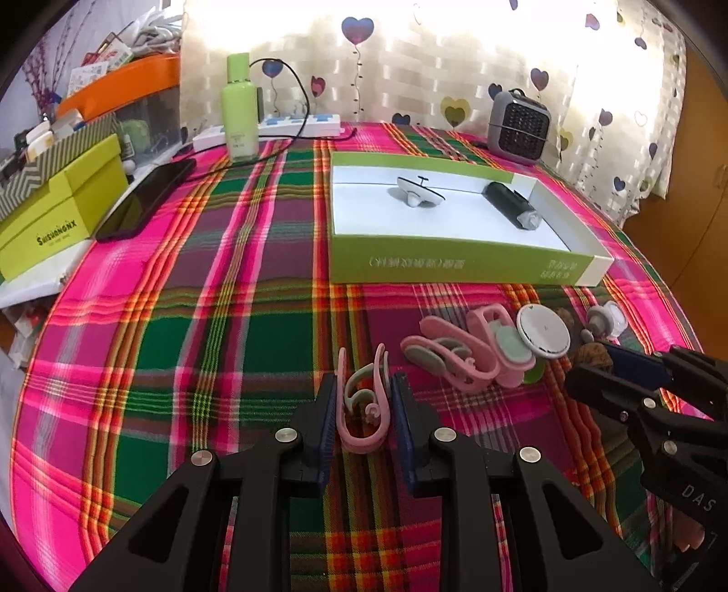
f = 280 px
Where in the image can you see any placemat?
I can't find the placemat in this picture.
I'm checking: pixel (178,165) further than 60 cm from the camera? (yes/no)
No
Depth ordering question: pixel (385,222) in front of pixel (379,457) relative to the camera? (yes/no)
No
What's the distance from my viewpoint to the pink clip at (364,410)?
12.2 cm from the camera.
